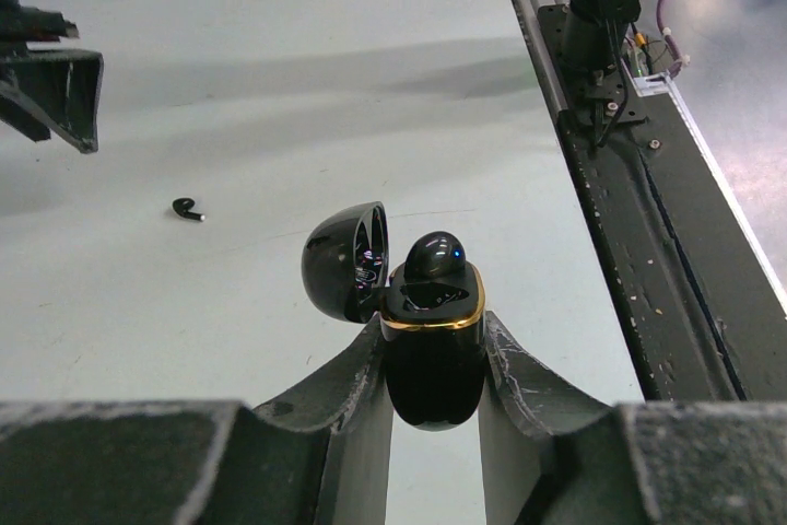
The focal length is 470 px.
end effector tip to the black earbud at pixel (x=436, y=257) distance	4.7cm
